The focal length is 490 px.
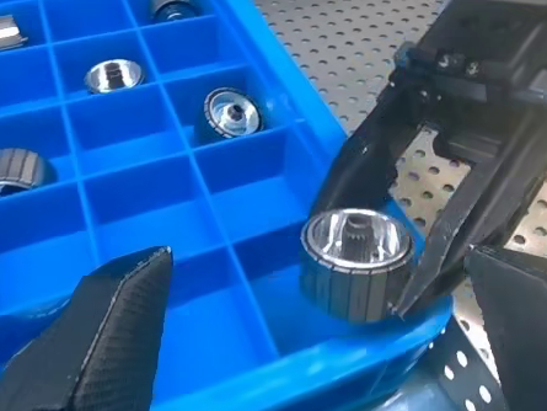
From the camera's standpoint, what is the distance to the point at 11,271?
8.66 inches

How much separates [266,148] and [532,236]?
0.521ft

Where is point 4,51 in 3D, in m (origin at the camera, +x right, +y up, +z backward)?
(-0.168, 0.097, -0.297)

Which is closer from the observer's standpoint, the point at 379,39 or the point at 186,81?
the point at 186,81

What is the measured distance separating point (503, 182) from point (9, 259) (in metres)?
0.212

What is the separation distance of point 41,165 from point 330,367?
17.3cm

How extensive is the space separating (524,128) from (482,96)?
0.058 ft

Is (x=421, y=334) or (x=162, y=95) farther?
(x=162, y=95)

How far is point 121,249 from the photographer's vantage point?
0.233 metres

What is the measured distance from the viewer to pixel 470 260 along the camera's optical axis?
0.338 feet

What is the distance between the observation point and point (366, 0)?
424mm

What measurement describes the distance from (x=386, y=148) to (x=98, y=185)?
0.432ft

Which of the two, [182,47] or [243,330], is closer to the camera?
[243,330]

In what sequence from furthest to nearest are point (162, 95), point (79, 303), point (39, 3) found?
point (39, 3), point (162, 95), point (79, 303)

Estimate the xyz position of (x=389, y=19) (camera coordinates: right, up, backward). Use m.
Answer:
(0.096, 0.156, -0.405)

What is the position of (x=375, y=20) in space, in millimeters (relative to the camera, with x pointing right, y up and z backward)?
(85, 154, -403)

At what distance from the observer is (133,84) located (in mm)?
287

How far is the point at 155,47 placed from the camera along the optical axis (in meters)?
0.306

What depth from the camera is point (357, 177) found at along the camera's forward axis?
0.184 meters

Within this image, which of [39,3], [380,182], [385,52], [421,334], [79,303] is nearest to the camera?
[79,303]

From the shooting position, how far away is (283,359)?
0.501ft

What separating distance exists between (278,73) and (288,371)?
0.526 ft

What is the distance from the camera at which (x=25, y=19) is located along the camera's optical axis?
0.311 meters
